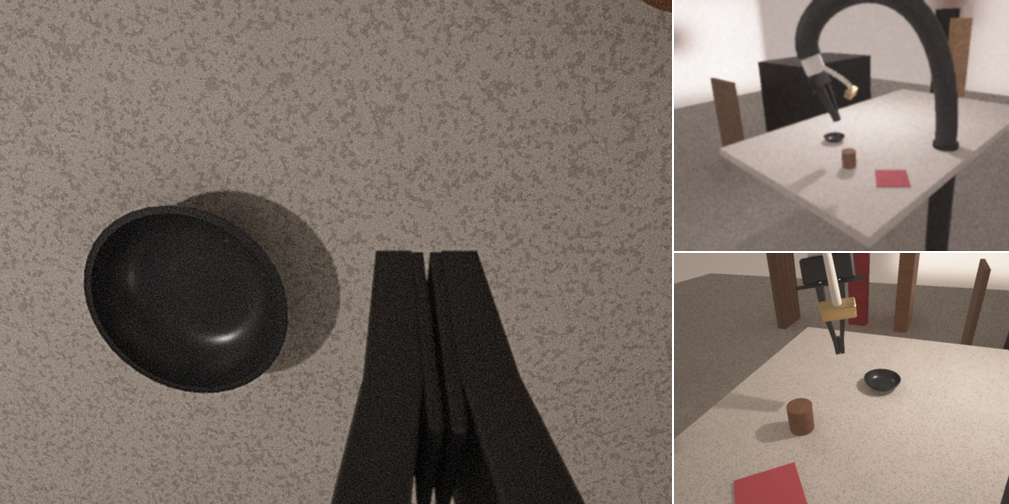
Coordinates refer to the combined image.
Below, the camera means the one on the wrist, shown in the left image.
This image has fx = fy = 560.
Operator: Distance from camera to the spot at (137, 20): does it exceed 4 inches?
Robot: yep
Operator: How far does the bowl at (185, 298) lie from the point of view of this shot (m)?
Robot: It's about 0.245 metres away.
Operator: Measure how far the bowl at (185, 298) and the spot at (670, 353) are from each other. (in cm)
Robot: Estimated: 20.4 centimetres.
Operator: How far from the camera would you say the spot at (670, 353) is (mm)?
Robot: Roughly 220 millimetres from the viewpoint.
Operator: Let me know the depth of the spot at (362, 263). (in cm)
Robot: Close to 22.8 centimetres.
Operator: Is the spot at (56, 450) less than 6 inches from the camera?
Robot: nope
